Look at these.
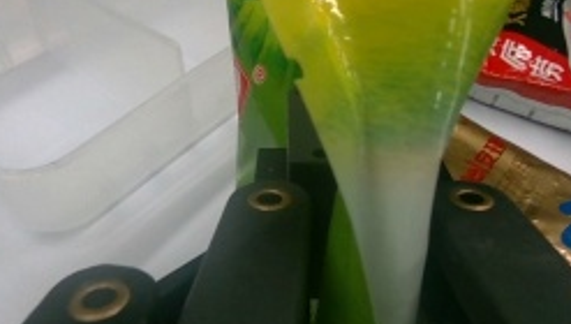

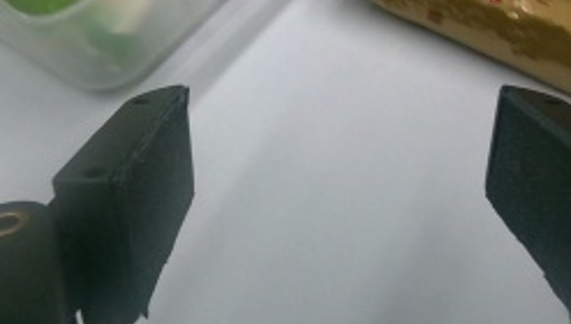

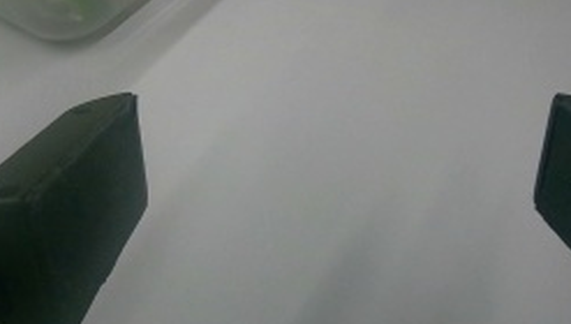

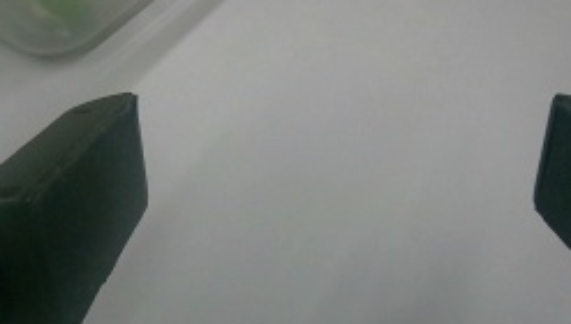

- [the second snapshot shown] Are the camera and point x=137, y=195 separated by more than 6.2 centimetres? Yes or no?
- yes
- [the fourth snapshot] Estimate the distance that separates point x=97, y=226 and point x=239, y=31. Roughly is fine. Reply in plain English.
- 15 centimetres
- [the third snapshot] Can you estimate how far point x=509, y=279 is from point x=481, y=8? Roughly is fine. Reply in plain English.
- Roughly 12 centimetres.
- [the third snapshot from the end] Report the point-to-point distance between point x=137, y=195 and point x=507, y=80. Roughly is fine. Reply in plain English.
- ~15 centimetres
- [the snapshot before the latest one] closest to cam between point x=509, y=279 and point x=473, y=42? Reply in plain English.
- Point x=509, y=279, it seems.
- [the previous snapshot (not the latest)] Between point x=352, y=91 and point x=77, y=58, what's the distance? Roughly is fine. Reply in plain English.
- Around 12 centimetres, point to point.
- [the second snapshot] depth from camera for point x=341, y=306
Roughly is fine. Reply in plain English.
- Its depth is about 15 centimetres.
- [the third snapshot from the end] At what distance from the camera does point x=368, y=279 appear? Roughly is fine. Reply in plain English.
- 15 centimetres.
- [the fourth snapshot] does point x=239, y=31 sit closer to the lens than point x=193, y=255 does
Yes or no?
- no
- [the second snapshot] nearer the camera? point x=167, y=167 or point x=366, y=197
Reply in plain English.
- Going with point x=167, y=167.
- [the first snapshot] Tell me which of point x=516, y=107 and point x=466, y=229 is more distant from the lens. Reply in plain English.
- The more distant is point x=516, y=107.
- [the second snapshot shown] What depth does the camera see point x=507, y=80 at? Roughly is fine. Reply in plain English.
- About 18 centimetres.
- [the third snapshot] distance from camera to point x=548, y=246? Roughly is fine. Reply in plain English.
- Roughly 14 centimetres from the viewpoint.
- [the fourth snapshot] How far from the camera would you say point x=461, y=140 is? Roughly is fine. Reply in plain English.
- Estimated at 18 centimetres.
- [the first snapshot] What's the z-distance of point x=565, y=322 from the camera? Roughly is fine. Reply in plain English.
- Point x=565, y=322 sits about 5 centimetres away.
